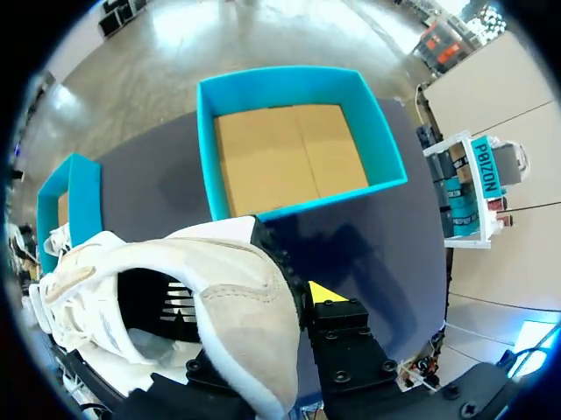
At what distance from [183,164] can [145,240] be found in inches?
8.30

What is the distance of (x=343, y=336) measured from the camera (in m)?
0.068

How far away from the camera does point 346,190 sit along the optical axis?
44.3cm

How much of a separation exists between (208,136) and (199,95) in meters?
0.087

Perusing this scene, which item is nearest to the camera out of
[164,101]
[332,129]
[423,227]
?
[332,129]

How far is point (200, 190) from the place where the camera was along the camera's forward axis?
0.384m

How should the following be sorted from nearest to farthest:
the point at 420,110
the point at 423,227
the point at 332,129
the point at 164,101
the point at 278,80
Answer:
the point at 278,80 < the point at 332,129 < the point at 423,227 < the point at 164,101 < the point at 420,110

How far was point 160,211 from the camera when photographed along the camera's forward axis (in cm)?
36.1

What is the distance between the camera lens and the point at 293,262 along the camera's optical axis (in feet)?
1.345

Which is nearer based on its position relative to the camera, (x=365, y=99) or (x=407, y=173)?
(x=365, y=99)

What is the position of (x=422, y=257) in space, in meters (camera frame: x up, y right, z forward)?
(-0.140, 0.425, 0.487)

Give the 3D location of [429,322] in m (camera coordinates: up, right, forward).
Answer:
(-0.424, 0.537, 0.484)

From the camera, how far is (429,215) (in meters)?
0.507

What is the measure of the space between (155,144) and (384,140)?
1.871 ft

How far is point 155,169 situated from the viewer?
1.192 ft

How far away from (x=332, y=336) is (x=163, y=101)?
1860mm

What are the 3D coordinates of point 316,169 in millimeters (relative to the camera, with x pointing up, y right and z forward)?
(110, 56, 432)

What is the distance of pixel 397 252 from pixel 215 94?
0.621m

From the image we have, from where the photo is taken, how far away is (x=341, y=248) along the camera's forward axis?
0.434 metres

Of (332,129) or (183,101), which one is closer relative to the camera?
(332,129)

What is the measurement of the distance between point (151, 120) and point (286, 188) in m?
1.539

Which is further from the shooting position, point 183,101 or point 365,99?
point 183,101

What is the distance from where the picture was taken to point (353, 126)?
1.445ft
